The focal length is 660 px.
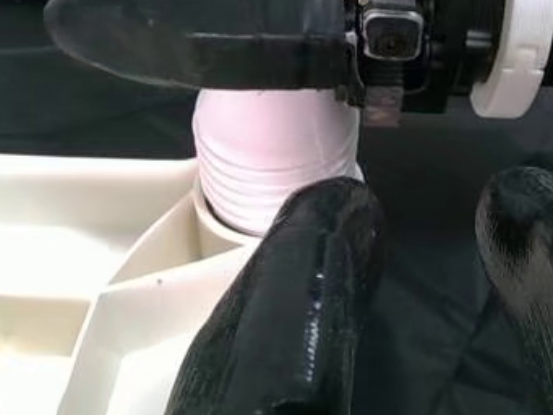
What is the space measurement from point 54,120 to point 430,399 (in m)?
0.199

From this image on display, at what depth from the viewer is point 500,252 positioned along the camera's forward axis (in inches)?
3.50

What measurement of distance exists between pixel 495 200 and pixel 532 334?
23 millimetres

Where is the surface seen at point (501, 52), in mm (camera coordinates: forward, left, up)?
(142, -51, 35)

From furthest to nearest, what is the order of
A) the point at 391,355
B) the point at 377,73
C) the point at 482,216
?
the point at 391,355 → the point at 377,73 → the point at 482,216

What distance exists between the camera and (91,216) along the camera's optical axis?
0.234 m

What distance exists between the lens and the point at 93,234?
0.775ft

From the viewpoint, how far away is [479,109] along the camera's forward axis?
0.519ft

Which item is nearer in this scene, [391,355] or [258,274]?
[258,274]

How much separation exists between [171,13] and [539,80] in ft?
0.271

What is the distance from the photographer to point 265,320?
66 mm

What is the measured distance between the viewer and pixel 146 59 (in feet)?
0.457

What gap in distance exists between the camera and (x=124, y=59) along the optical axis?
0.464ft

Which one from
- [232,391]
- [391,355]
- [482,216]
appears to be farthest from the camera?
[391,355]

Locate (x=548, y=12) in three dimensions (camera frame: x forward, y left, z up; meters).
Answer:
(0.134, -0.059, 0.042)

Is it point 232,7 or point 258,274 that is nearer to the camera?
point 258,274

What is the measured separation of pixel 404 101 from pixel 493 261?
0.237 feet

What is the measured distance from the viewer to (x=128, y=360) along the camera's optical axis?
0.190m

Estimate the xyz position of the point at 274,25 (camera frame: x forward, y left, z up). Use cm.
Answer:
(13.3, 0.0, 3.7)

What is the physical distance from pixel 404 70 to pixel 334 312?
93mm

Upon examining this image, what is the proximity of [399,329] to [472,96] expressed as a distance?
0.102 metres

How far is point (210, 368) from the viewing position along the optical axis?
65 millimetres
